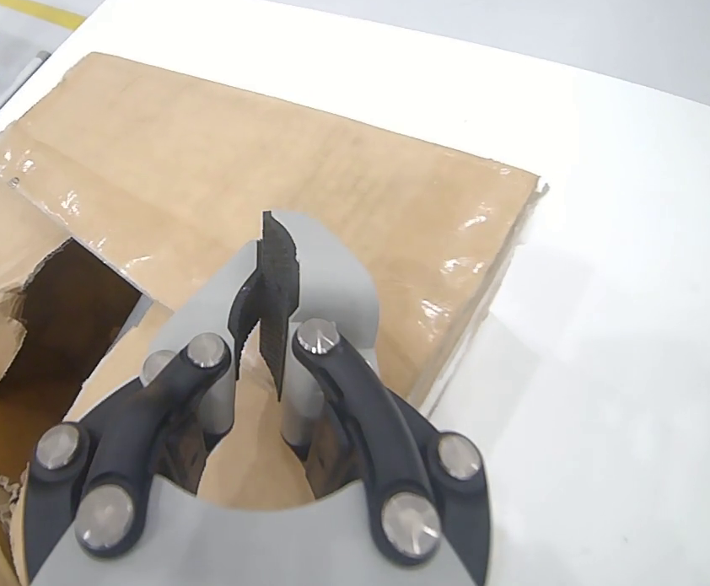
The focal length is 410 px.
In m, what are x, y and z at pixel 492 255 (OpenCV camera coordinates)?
(0.045, -0.013, 0.145)

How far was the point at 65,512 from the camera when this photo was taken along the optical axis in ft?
0.191

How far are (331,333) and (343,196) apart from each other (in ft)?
0.289

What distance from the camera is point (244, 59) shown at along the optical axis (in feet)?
1.453

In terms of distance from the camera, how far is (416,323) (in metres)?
0.139

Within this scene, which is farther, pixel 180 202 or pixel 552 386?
pixel 552 386

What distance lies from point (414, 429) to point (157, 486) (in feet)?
0.155

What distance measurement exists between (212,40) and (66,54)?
0.956 ft

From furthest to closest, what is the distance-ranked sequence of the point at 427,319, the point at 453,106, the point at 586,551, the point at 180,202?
the point at 453,106 → the point at 586,551 → the point at 180,202 → the point at 427,319

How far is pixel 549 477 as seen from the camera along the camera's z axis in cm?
27.4

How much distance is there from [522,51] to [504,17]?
0.149 meters

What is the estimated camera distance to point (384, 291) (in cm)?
14.5

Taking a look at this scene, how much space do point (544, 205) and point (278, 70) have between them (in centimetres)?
30.8

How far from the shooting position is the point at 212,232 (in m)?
0.159

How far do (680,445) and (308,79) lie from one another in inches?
16.53

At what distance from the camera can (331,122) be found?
18.0cm

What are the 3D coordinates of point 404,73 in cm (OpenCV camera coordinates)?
(4.9, -21.4, 38.9)

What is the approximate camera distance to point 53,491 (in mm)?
60

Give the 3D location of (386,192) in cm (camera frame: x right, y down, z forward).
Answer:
(1.1, -3.9, 16.1)

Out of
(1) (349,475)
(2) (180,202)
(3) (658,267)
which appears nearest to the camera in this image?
(1) (349,475)

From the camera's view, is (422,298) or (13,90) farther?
(13,90)

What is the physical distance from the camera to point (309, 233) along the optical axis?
0.351 ft
